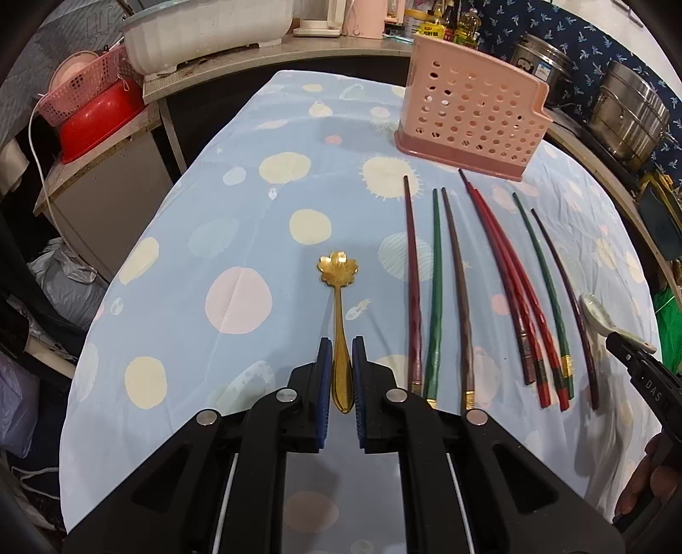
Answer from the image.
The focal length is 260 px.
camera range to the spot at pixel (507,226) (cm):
23
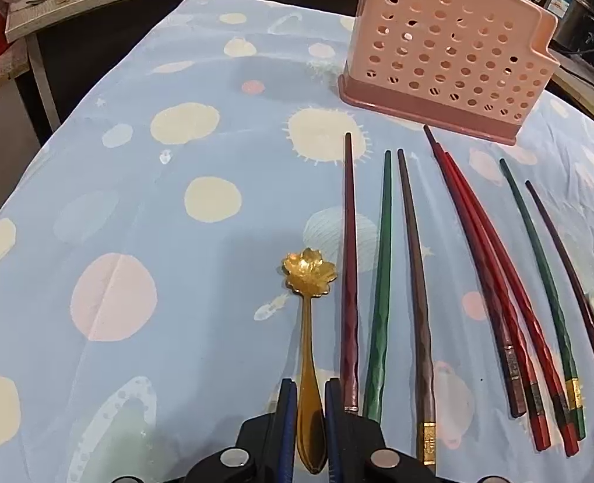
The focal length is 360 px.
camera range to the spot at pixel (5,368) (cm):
12
